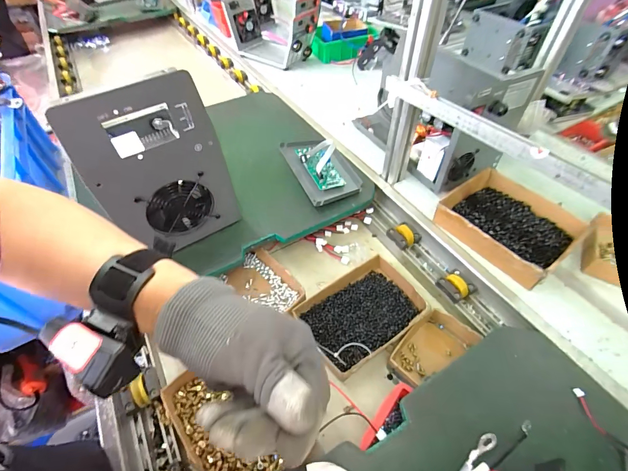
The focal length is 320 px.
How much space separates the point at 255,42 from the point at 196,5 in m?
0.595

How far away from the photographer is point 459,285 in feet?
1.989

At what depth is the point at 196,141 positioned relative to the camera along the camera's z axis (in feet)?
1.685

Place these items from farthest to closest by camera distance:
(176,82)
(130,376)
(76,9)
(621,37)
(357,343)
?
(76,9), (621,37), (357,343), (176,82), (130,376)

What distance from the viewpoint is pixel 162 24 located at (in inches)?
65.98

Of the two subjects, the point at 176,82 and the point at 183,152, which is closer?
the point at 176,82

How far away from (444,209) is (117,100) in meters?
0.570

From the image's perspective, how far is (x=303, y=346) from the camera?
22.1 centimetres

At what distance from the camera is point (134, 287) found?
228 mm

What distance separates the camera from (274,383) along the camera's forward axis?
191 mm

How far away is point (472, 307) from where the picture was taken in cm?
61.3

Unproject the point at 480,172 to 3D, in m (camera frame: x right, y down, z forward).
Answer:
(0.364, -0.138, 0.704)

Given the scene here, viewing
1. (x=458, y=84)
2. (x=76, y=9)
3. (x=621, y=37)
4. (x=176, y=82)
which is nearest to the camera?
(x=176, y=82)

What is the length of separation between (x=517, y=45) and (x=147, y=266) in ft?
4.360

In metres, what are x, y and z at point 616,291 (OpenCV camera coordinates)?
(0.523, 0.097, 0.559)

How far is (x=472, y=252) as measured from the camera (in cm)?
61.4

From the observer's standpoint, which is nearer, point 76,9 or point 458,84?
point 458,84

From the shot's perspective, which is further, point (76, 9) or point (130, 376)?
point (76, 9)

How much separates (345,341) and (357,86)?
923 mm

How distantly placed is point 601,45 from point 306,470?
1.453 m

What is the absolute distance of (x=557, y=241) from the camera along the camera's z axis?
61.7 centimetres

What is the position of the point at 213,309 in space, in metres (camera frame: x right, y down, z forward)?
(-0.068, 0.050, 0.218)

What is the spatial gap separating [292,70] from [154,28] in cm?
101.1
